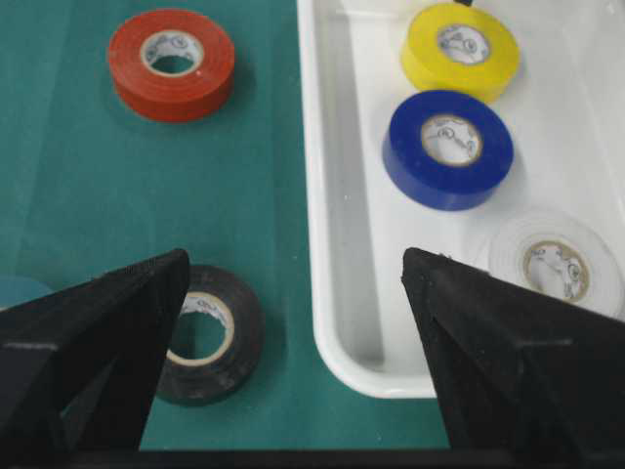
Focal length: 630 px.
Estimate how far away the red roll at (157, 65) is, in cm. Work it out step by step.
Physical span ~ 6.9 cm
Edges: (109, 65), (233, 65)
Span in the image = 233 - 109 = 124 px
Depth = focal length * physical span / span in the image = 630 * 6.9 / 124 = 35.1 cm
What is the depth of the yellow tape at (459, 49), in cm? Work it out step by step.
Physical span ~ 7.2 cm
Edges: (405, 41), (519, 61)
Span in the image = sqrt((519 - 405)**2 + (61 - 41)**2) = 116 px
Depth = focal length * physical span / span in the image = 630 * 7.2 / 116 = 39.1 cm
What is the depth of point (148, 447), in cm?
28.1
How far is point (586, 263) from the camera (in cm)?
33.6
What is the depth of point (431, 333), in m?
0.14
